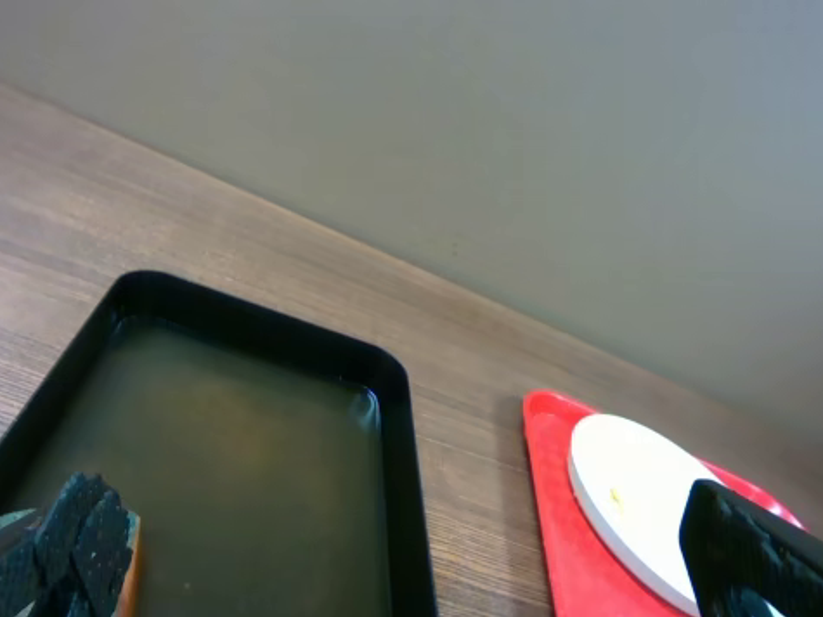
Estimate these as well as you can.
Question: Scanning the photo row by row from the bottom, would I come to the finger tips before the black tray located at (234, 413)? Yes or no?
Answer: yes

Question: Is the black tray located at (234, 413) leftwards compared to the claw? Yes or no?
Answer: yes

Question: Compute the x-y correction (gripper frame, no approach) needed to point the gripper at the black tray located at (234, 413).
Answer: left 3.8 inches; down 4.8 inches

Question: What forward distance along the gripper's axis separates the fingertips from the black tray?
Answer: 7.6 inches

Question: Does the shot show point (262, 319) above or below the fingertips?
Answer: above

